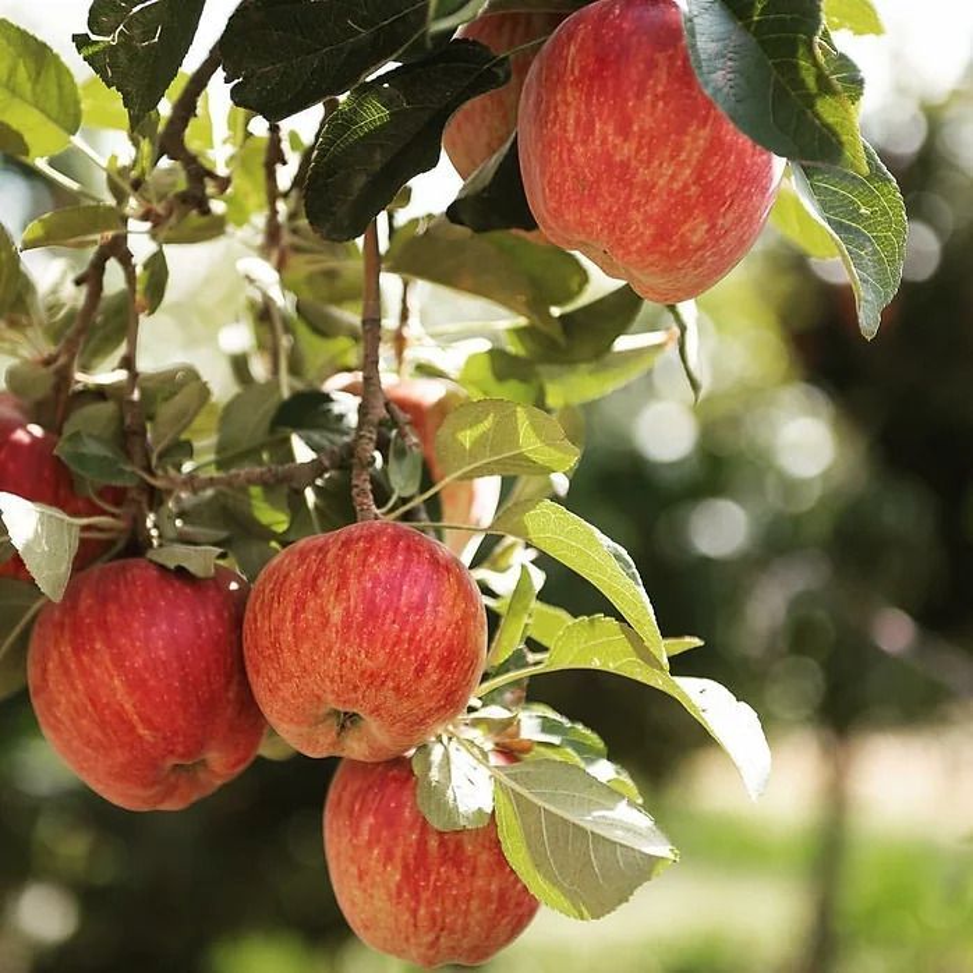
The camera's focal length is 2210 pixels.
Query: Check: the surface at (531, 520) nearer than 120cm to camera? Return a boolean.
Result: True
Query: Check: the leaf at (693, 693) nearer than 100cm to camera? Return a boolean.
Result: True
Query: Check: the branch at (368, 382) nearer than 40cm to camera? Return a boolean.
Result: False
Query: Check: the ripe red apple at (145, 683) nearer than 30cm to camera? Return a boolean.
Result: False
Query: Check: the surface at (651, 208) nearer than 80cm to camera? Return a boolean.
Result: True
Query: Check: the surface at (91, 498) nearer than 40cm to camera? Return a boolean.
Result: False
